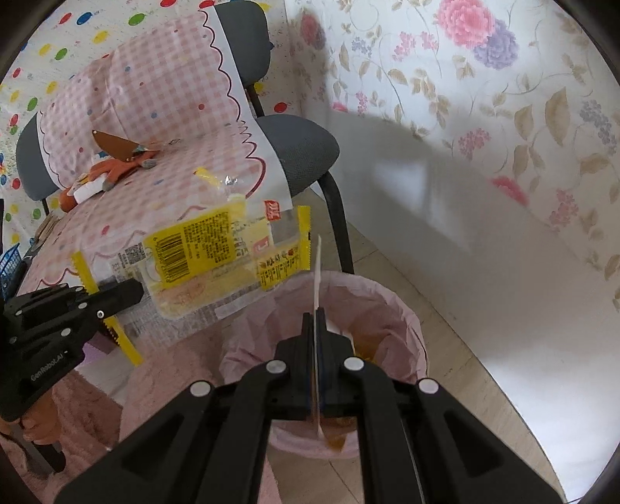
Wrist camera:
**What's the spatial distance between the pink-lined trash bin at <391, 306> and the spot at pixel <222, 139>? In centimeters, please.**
Approximately 40.3 cm.

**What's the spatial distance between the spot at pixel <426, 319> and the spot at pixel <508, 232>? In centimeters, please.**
Approximately 35.8 cm.

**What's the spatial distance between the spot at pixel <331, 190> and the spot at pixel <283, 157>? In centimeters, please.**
Approximately 7.0 cm.

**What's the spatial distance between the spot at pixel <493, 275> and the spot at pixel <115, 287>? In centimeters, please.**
Approximately 55.4 cm.

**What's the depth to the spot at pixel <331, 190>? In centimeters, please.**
Approximately 27.8 cm.

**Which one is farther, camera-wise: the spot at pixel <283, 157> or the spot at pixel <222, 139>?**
The spot at pixel <222, 139>.

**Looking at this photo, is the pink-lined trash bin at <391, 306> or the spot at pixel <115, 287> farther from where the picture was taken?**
The pink-lined trash bin at <391, 306>.

